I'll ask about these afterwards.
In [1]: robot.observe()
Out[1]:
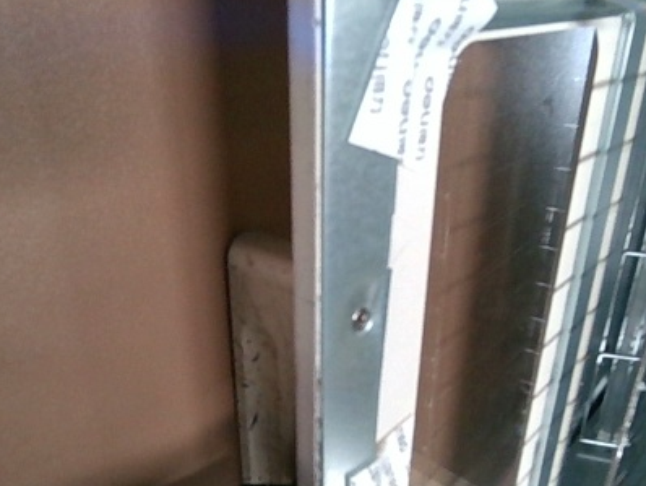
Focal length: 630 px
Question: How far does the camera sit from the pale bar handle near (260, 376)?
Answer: 5.3 inches

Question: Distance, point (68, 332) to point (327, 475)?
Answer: 2.2 inches

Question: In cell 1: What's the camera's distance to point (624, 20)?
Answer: 7.5 inches

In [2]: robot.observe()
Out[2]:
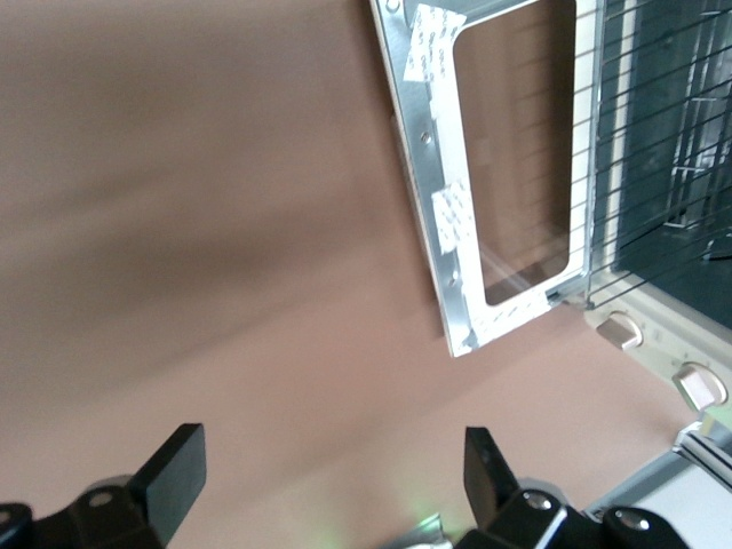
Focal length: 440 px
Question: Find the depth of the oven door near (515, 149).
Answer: 13.8 inches

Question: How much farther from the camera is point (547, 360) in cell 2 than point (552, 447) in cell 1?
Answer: 10.1 inches

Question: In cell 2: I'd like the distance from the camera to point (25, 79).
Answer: 8.2 inches

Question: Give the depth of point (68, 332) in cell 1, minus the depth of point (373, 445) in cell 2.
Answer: -13.7 inches

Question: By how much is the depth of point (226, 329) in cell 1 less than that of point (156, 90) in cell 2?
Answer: 3.5 inches

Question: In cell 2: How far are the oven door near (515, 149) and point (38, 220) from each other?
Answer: 12.8 inches

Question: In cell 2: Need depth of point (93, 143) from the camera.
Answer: 9.1 inches

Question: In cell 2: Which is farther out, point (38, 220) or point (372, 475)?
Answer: point (372, 475)

